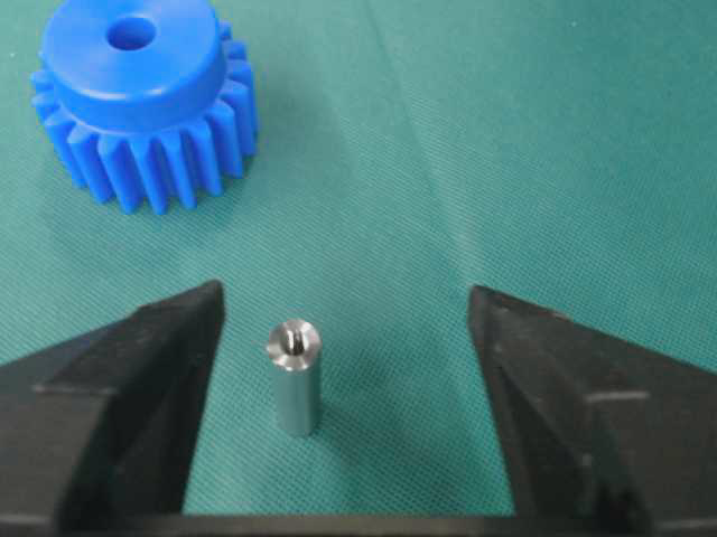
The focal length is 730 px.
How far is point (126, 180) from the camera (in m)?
0.22
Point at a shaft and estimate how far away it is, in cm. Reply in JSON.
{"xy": [296, 376], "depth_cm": 15.6}
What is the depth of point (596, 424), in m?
0.10
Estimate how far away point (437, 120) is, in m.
0.25
